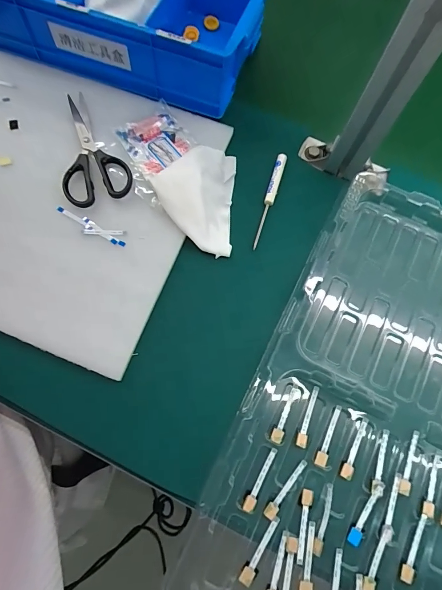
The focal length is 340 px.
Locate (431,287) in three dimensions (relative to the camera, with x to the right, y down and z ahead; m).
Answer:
(0.239, -0.009, 0.389)

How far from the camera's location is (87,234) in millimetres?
385

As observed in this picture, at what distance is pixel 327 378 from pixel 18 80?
543mm

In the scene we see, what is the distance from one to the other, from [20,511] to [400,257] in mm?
442

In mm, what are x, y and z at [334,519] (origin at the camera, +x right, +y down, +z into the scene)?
(105, 208, 316)

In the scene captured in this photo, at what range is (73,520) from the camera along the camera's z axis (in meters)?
0.49

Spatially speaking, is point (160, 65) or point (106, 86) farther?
point (106, 86)

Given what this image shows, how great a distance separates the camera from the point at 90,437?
33.0cm

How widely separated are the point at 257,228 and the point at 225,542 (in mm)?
319

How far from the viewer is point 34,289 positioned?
36.5cm

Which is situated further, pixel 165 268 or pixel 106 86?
pixel 106 86

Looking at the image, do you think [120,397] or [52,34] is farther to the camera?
[52,34]

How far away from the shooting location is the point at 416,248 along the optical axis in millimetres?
402

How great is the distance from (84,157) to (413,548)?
52.7 cm

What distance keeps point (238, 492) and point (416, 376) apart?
0.713ft

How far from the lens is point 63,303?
1.192 feet

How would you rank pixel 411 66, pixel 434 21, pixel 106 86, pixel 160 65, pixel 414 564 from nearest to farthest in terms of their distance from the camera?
pixel 434 21
pixel 411 66
pixel 414 564
pixel 160 65
pixel 106 86

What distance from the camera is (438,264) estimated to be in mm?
395

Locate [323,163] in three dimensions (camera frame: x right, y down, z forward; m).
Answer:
(0.125, -0.161, 0.416)

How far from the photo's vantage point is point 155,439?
338mm

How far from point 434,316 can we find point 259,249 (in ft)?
0.68

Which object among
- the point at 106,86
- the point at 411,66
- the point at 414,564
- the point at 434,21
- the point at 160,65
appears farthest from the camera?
the point at 106,86

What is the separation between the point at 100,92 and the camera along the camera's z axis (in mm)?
453
